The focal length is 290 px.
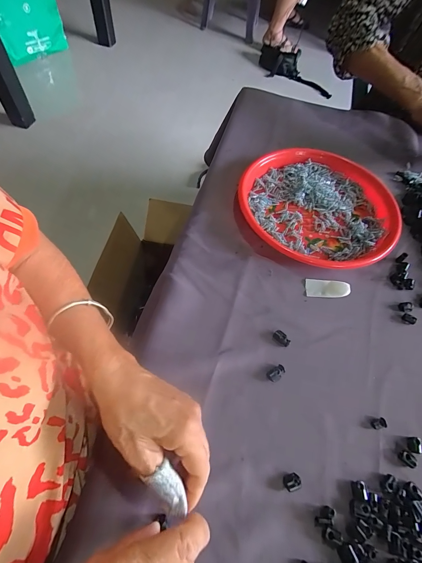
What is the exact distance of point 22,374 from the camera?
20.9 centimetres

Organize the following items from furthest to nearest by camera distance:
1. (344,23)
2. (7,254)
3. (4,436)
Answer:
(344,23) > (7,254) > (4,436)

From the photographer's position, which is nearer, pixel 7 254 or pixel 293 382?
pixel 7 254

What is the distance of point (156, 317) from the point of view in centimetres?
34.7

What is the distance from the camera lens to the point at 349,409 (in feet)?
1.029

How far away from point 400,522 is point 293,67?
1.927 meters

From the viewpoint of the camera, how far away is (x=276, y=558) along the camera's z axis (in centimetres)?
24.8

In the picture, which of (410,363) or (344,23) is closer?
(410,363)

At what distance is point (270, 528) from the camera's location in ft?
0.844

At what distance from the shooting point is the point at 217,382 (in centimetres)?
31.7

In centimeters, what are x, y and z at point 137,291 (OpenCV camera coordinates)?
(-20.6, 2.7, 81.5)

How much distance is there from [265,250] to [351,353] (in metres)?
0.173

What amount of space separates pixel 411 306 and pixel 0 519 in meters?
0.462

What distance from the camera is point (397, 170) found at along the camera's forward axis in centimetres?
51.1

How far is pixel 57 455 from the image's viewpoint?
0.781 feet

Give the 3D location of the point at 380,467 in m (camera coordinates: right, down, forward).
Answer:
(0.168, 0.184, 0.287)

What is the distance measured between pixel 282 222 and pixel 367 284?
146 mm

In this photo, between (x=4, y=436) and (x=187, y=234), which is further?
(x=187, y=234)

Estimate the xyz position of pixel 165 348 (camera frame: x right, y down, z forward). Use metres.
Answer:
(-0.051, 0.076, 0.327)

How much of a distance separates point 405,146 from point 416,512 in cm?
56.6

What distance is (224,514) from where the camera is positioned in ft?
0.850

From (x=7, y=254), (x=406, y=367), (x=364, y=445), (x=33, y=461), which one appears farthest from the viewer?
(x=406, y=367)

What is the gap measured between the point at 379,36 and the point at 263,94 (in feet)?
0.730
